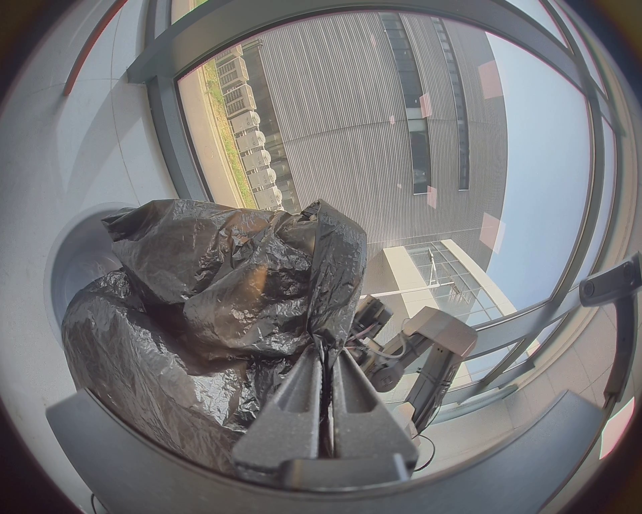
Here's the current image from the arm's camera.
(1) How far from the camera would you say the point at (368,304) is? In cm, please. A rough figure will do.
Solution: 26
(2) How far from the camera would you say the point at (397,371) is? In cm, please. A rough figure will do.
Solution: 24
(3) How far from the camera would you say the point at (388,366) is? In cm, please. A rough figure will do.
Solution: 24
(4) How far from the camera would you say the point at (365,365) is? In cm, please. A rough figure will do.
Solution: 25
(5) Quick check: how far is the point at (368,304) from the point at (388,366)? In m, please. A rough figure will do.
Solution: 0.11
